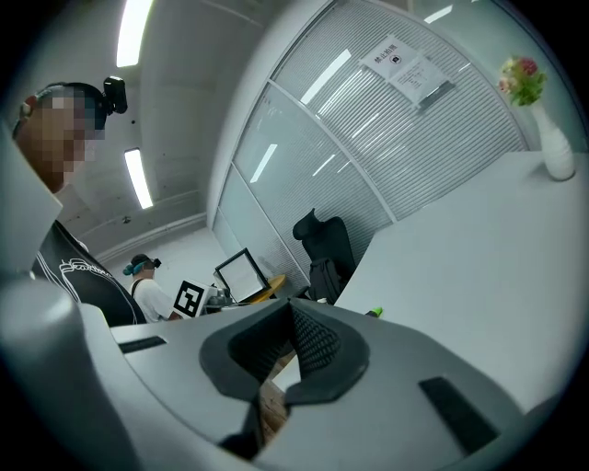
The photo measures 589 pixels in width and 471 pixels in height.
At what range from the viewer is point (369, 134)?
718 millimetres

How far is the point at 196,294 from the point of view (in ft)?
0.634

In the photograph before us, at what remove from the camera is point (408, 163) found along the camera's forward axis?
0.643 meters

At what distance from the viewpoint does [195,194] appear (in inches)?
121.02

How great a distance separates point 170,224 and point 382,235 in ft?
12.261

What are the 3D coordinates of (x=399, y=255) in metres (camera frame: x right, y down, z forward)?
(0.416, 0.088, 0.466)

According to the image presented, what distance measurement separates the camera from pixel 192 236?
3.131m

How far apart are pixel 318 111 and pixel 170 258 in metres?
3.915

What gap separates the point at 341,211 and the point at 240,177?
1.406 meters

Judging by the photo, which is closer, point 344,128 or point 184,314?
point 184,314

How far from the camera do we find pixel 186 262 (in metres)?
2.801

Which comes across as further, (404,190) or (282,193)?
(282,193)

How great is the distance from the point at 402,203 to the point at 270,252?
1.620m

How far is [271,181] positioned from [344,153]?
80.9 centimetres

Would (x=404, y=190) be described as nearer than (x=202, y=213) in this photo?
Yes

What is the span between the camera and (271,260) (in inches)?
78.09

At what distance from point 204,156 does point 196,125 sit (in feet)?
2.064

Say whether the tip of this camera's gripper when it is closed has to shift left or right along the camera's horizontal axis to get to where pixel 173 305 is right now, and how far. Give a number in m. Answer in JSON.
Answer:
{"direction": "left", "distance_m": 0.209}

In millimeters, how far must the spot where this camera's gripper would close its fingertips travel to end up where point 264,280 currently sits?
1301

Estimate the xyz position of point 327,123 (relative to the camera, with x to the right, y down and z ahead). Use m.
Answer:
(0.242, -0.798, 0.849)

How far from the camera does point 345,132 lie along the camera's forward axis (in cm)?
80.3

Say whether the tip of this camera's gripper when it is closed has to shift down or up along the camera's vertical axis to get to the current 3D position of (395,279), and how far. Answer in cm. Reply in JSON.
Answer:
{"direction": "down", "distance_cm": 9.4}

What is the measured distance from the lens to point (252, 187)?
1658 millimetres

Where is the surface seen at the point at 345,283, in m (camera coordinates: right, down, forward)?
(0.359, 0.355, 0.902)

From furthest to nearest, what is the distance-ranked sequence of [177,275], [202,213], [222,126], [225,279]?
1. [202,213]
2. [177,275]
3. [222,126]
4. [225,279]

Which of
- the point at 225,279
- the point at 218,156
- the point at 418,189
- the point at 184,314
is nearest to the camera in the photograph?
the point at 184,314

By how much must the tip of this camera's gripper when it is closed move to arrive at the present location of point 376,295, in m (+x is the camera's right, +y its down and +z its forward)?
(0.261, 0.140, 0.262)
